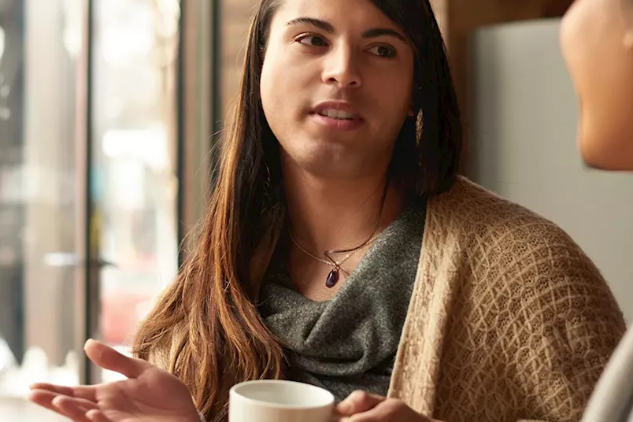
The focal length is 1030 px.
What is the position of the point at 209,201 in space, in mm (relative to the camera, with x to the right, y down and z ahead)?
(-149, -14, 1459)

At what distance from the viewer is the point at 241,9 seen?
301 cm

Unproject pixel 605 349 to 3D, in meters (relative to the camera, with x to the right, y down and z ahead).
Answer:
(0.34, 0.16, 1.19)

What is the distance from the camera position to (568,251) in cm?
124

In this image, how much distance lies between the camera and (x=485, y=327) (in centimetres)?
121

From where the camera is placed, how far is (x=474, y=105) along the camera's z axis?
8.97ft

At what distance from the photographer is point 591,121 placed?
0.62m

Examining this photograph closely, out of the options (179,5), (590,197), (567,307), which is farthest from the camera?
(179,5)

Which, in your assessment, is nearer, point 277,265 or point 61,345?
point 277,265

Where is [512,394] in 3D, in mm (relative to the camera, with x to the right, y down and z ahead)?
(232, 218, 1212)

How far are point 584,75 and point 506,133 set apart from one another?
2075 mm

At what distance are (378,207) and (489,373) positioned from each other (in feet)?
0.90

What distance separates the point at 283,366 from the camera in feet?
4.24

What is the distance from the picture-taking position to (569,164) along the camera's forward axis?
256cm

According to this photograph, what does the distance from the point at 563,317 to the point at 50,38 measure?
175 cm

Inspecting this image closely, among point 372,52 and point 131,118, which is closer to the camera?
point 372,52

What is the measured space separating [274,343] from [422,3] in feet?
1.50

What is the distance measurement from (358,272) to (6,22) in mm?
1432

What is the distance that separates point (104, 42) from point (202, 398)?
1.65 meters

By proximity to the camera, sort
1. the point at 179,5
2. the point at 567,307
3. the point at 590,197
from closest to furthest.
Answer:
1. the point at 567,307
2. the point at 590,197
3. the point at 179,5

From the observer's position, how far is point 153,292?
9.47 feet

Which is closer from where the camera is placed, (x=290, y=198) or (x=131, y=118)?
(x=290, y=198)

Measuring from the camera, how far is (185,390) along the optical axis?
42.6 inches
